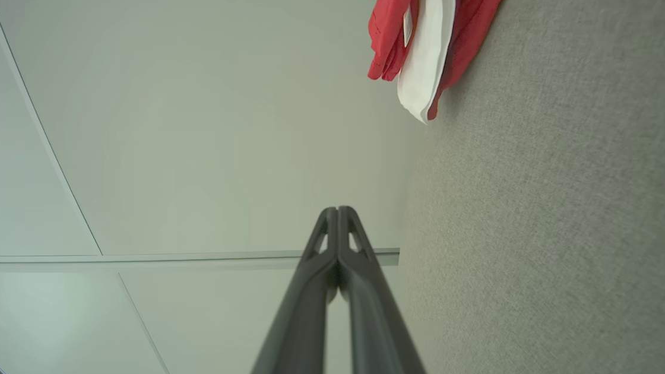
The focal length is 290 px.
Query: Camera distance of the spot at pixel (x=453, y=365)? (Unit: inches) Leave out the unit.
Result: 10.8
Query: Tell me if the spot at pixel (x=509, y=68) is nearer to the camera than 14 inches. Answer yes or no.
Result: yes
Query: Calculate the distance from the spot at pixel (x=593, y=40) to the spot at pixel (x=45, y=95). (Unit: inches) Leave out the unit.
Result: 37.9
